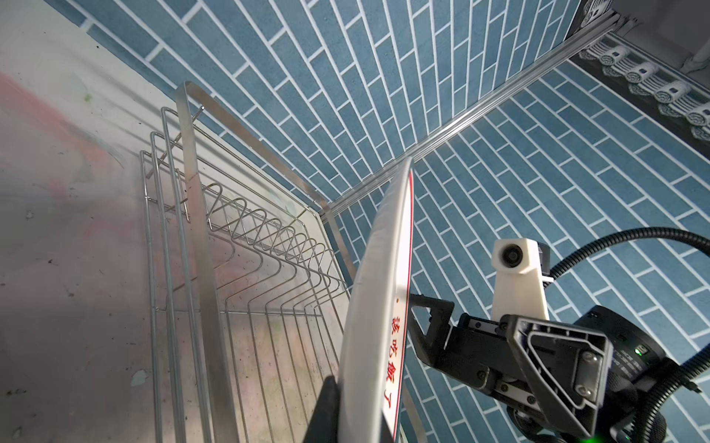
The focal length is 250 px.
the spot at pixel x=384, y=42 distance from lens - 50.0 cm
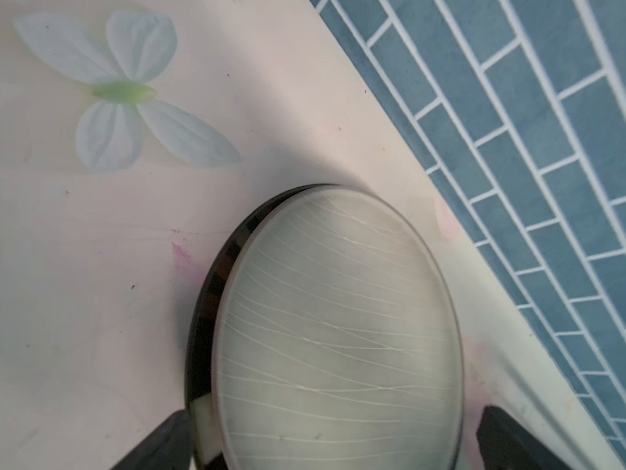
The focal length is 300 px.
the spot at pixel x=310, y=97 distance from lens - 28.0 cm
